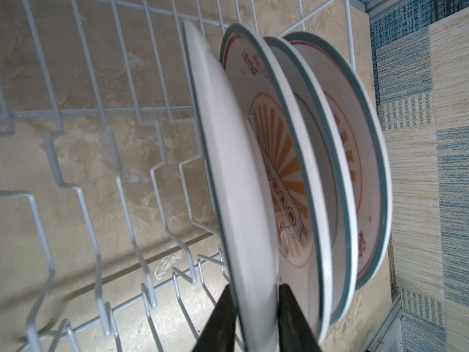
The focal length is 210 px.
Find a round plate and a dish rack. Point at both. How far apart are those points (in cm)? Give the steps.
Round plate: pixel (351, 106), depth ≈ 10.7 cm
Dish rack: pixel (50, 339), depth ≈ 16.1 cm
Offset across the image ≈ 26.0 cm
Depth offset = 16.1 - 10.7 = 5.4 cm
Total distance = √(offset across the image² + depth offset²) = √(26.0² + 5.4²) = 26.6 cm
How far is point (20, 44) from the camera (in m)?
0.150
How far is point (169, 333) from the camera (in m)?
0.215
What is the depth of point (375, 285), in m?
0.516
